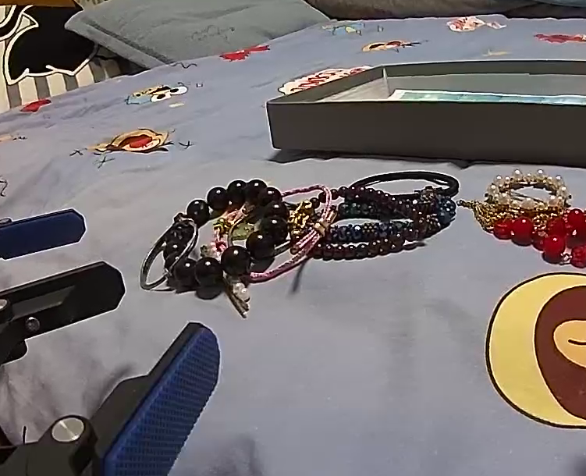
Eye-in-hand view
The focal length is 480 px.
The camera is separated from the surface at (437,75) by 44.6cm.
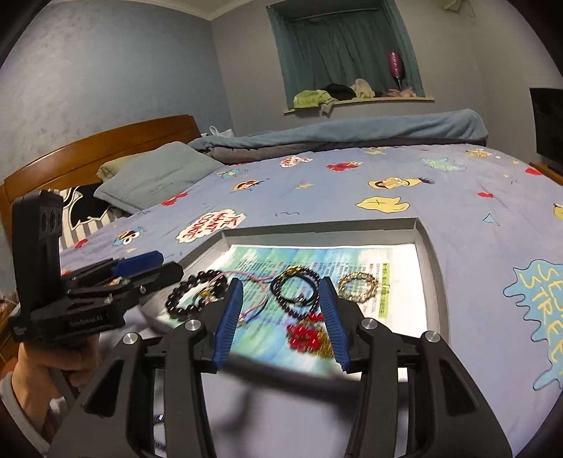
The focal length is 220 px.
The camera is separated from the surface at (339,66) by 208.7cm.
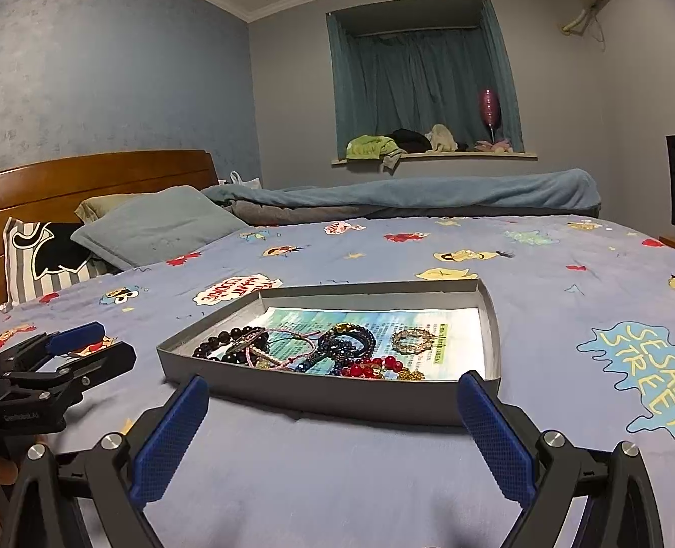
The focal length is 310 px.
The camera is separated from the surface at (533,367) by 20.0cm.
